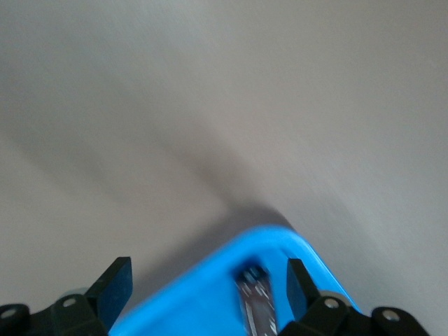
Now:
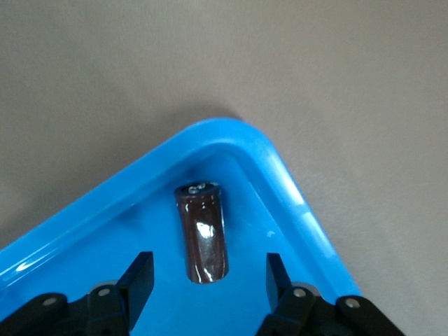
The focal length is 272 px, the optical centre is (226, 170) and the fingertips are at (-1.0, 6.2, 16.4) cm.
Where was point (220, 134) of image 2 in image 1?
[267, 238]
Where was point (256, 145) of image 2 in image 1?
[294, 242]
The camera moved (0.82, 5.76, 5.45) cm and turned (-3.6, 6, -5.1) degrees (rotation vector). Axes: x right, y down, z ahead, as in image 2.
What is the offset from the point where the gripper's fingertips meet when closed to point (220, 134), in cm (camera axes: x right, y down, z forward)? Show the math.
In image 1: (267, 238)
Lens distortion: small
With the camera's turn undone = (267, 238) rotated by (3.6, -6, 5.1) degrees = (233, 222)
Parallax in y = 222 - 134 = 88 px
Pixels from centre = 222 - 170 = 52 px
Depth = (focal length * move down - pixels from centre * move ahead) / parallax = (272 * 5.76 - 52 * 5.45) / 88 = (1566.72 - 283.4) / 88 = 1283.32 / 88 = 14.6 cm
Right of the camera = (x - centre x) * depth / focal length = (220 - 226) * 14.6 / 272 = -0.3 cm
Down from the camera = (y - centre y) * depth / focal length = (134 - 170) * 14.6 / 272 = -1.9 cm
Offset = (right, down, depth) - fingertips = (-0.3, -1.9, 14.6) - (-1.0, 6.2, 16.4) = (0.7, -8.1, -1.8) cm
Would closing now pinch that exact spot? no
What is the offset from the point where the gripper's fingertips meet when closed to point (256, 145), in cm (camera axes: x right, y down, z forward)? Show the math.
In image 1: (294, 242)
Lens distortion: small
With the camera's turn undone = (294, 242) rotated by (3.6, -6, 5.1) degrees = (258, 227)
Parallax in y = 227 - 145 = 82 px
Pixels from centre = 227 - 170 = 57 px
Depth = (focal length * move down - pixels from centre * move ahead) / parallax = (272 * 5.76 - 57 * 5.45) / 82 = (1566.72 - 310.65) / 82 = 1256.07 / 82 = 15.3 cm
Right of the camera = (x - centre x) * depth / focal length = (256 - 226) * 15.3 / 272 = 1.7 cm
Down from the camera = (y - centre y) * depth / focal length = (145 - 170) * 15.3 / 272 = -1.4 cm
Offset = (right, down, depth) - fingertips = (1.7, -1.4, 15.3) - (-1.0, 6.2, 16.4) = (2.7, -7.6, -1.1) cm
Would closing now pinch that exact spot? no
